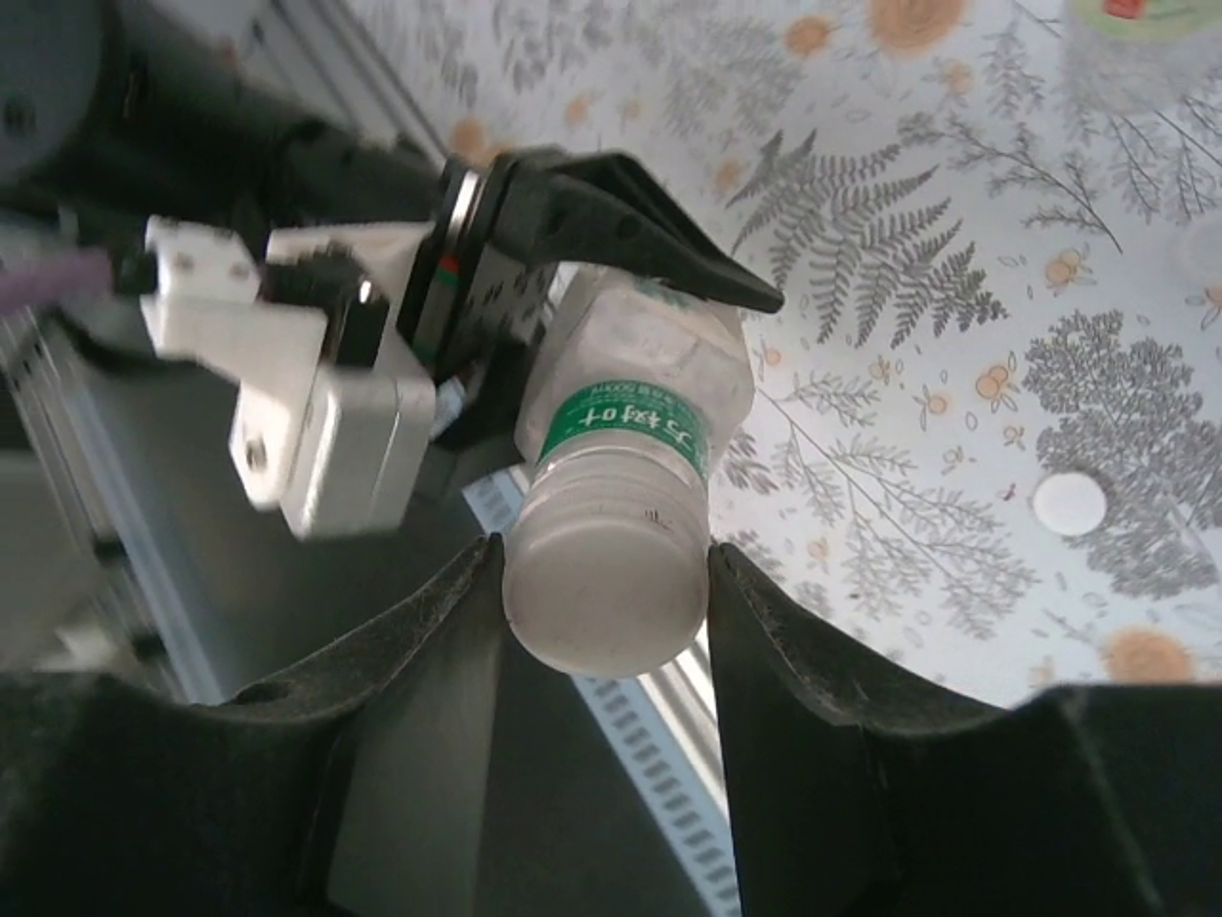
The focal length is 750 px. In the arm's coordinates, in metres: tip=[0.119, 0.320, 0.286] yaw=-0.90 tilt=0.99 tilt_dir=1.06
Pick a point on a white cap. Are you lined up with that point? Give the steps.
White cap: pixel (602, 597)
Going straight down, the gripper lands at: (605, 552)
Offset right in the image: about 0.004 m
Offset up in the image: about -0.007 m
Image right, in the arm's axes = (cos(yaw), sin(yaw)) = (cos(-0.90), sin(-0.90)) = (0.622, -0.783)
Image up, in the arm's axes = (-sin(yaw), cos(yaw)) = (0.783, 0.622)
Move = offset right * image right + offset up * image up = 0.004 * (0.622, -0.783) + (-0.007) * (0.783, 0.622) = (-0.003, -0.007) m
New position = tip + move = (0.119, 0.320) + (-0.003, -0.007) = (0.116, 0.313) m
Distance to move = sqrt((-0.003)^2 + (-0.007)^2) = 0.008 m
Lined up (within 0.02 m)? 0.008 < 0.02, so yes
